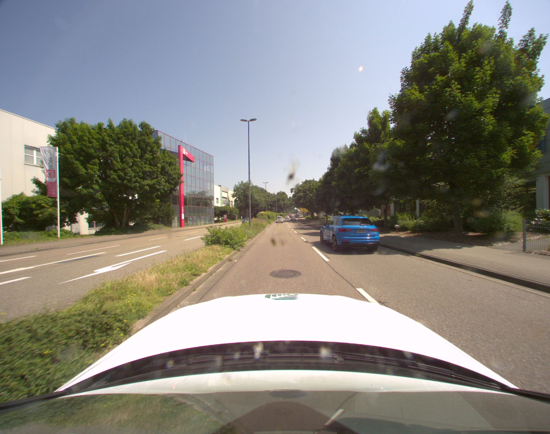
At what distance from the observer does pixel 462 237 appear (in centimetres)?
1020

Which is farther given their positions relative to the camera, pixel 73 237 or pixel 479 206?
pixel 73 237

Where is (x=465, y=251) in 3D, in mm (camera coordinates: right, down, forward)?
(6973, 1304, 7670)

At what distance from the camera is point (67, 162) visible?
60.4 feet

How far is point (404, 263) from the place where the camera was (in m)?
6.61

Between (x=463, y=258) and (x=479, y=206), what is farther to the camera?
(x=479, y=206)

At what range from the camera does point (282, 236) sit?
16480 millimetres

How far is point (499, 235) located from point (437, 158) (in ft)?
14.1

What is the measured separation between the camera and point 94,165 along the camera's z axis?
61.7ft

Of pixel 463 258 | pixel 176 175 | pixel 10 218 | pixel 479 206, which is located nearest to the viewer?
pixel 463 258

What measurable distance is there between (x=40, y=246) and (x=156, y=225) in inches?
708

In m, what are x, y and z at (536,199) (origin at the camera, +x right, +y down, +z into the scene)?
(16.78, -1.04, 13.43)

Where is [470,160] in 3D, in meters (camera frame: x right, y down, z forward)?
(7.93, -2.24, 8.50)

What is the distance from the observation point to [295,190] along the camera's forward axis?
191 ft

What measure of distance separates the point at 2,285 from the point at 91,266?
6.24 ft

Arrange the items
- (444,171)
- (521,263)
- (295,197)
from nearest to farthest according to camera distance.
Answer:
(521,263) → (444,171) → (295,197)

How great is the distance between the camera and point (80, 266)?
7.14 m

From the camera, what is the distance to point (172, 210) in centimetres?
3559

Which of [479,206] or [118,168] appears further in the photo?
[118,168]

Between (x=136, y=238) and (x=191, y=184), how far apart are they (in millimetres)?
29265

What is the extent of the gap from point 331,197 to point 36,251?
26.1 m

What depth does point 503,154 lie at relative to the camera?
27.6 ft

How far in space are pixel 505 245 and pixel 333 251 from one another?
649 cm
